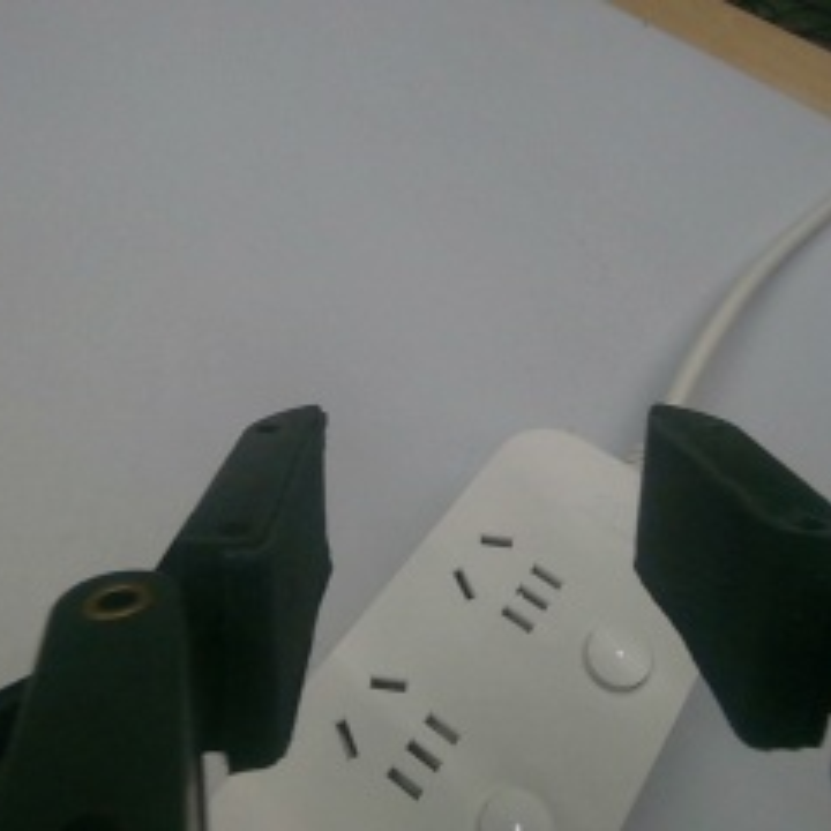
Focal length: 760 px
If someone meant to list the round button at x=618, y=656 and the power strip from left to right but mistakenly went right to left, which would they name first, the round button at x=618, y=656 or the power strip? the round button
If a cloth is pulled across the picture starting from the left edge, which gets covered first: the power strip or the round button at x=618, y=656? the power strip
